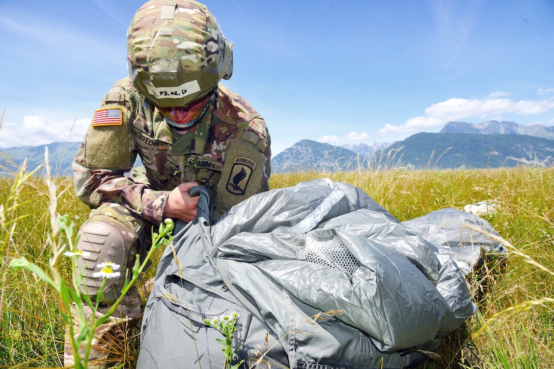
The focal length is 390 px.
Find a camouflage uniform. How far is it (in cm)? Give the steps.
Location: (165, 168)
Edges: (65, 350), (243, 100)
Size in pixels = sqrt((243 - 65)^2 + (350 - 100)^2) = 307 px
Real size: about 87.6 cm
Distance from the camera = focal length * real size / size in pixels = 390 * 87.6 / 307 = 111.3 cm
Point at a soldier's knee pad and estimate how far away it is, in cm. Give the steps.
Location: (100, 254)
Edges: (99, 221), (105, 302)
Size in pixels = sqrt((105 - 99)^2 + (302 - 221)^2) = 81 px
Real size: about 18.9 cm
Distance from the camera = focal length * real size / size in pixels = 390 * 18.9 / 81 = 91.0 cm
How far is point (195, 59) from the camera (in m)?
0.998
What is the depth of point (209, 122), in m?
1.175
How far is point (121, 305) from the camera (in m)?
0.930
